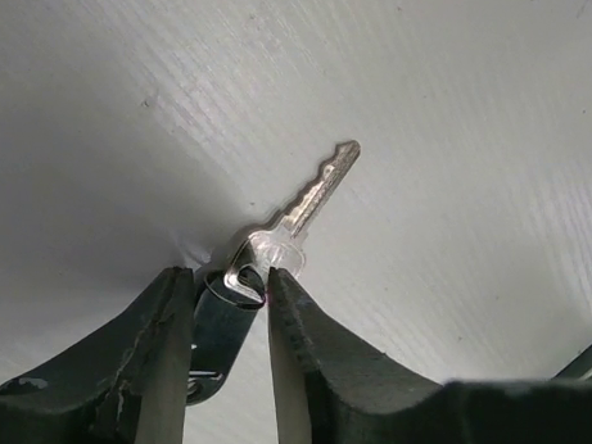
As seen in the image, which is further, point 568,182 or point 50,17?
point 568,182

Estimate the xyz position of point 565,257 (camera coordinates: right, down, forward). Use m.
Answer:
(0.103, 0.013, 0.227)

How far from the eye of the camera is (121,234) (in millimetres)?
134

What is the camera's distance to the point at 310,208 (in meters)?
0.156

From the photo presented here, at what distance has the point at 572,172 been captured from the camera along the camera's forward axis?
203 mm

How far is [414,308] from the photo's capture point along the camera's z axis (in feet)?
0.657

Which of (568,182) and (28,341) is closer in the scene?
(28,341)

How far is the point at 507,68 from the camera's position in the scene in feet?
0.544

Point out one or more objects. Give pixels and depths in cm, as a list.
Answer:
- dark-headed key (319,189): 15.5 cm

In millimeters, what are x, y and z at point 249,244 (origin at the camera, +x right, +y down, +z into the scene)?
(-13, 6, 151)

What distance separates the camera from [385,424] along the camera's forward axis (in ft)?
0.148

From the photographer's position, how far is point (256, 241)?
0.497 feet

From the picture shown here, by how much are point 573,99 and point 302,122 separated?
0.096 m

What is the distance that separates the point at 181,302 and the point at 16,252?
41 millimetres

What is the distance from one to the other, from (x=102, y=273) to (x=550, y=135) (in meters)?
0.146

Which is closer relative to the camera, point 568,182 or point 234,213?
point 234,213

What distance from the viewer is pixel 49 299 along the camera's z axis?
0.437 feet

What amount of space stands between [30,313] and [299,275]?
7.6cm
